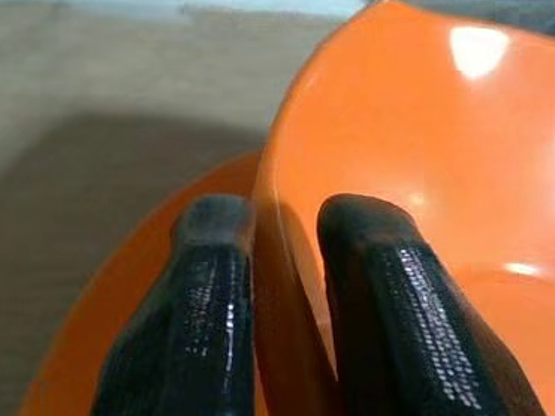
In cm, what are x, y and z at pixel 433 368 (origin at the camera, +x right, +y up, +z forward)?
(1.6, -1.6, 6.3)

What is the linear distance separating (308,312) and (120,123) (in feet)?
0.69

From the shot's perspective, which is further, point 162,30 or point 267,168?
point 162,30

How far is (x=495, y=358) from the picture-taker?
6.7cm

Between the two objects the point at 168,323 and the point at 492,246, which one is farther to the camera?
the point at 492,246

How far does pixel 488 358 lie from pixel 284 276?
0.04m

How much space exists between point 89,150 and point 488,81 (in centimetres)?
16.3

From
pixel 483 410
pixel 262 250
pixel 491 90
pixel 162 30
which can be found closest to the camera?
pixel 483 410

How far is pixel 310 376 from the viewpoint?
8.1 centimetres

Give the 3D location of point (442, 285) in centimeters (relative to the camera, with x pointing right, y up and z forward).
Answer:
(1.9, -0.9, 7.2)

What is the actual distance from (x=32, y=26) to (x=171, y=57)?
77 mm

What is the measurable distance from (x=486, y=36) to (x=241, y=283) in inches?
5.97

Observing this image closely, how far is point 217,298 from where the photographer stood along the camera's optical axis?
0.227 ft

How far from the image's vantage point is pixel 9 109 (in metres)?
0.26

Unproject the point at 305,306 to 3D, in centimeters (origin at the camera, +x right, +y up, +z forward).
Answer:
(0.4, -1.4, 8.9)

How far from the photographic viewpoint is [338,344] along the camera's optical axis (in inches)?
3.23

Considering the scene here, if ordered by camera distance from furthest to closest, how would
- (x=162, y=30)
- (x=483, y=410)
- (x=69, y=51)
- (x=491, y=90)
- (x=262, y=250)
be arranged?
(x=162, y=30) > (x=69, y=51) > (x=491, y=90) > (x=262, y=250) > (x=483, y=410)

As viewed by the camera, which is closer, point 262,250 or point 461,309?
point 461,309

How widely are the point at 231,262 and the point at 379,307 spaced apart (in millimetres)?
19

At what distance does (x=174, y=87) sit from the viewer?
306mm

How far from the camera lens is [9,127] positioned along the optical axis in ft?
0.84

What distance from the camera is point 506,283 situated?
203 mm

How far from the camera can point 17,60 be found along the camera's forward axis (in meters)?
0.29
